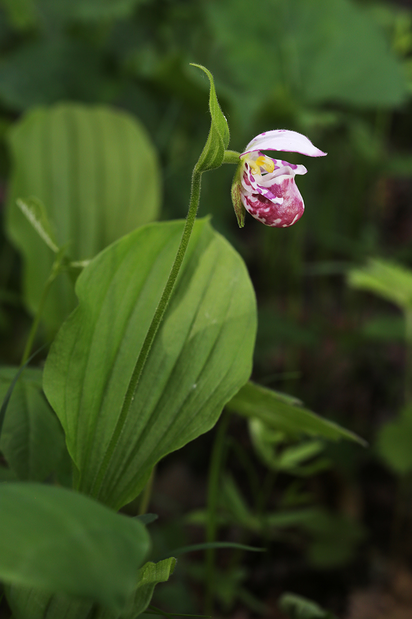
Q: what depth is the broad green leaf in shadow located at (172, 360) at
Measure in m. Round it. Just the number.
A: 0.24
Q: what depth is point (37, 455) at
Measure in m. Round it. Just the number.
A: 0.22
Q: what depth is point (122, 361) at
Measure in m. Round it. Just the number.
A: 0.23
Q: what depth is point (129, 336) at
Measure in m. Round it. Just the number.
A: 0.23
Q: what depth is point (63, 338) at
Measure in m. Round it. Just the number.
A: 0.22
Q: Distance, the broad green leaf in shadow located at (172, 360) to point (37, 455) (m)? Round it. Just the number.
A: 0.05
